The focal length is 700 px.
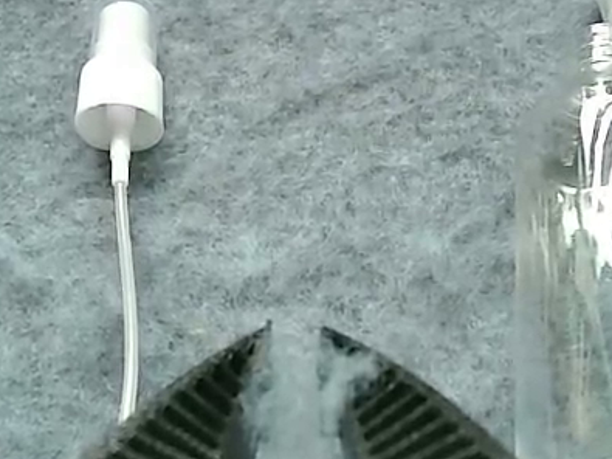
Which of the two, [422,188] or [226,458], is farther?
[422,188]

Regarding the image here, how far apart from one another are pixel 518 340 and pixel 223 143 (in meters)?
0.10

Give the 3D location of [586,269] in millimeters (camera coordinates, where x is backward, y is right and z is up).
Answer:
(-173, 70, -10)

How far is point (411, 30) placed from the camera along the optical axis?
21.6 centimetres

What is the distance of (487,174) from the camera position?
19.2 cm

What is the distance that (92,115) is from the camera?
191 mm

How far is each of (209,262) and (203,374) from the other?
0.215 feet

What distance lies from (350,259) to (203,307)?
40 millimetres

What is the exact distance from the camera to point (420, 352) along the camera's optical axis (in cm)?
17.2

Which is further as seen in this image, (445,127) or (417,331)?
(445,127)

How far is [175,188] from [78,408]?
6.4cm

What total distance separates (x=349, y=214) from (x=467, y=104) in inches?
1.94

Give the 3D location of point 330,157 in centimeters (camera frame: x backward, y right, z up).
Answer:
(-19.8, 0.7, 2.0)

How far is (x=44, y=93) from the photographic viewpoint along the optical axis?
21.4cm

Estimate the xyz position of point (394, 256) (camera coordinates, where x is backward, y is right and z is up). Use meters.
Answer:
(-0.184, 0.023, -0.007)

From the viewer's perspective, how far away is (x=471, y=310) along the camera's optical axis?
176mm

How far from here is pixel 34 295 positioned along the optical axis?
0.18 meters

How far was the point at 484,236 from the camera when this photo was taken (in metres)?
0.18

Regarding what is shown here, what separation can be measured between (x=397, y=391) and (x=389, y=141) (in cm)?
10.0

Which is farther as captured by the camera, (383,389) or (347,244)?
(347,244)

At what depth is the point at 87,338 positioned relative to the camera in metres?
0.18

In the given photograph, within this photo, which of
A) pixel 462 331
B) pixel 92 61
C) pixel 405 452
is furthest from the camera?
pixel 92 61

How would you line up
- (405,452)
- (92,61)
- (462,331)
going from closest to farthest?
(405,452) → (462,331) → (92,61)
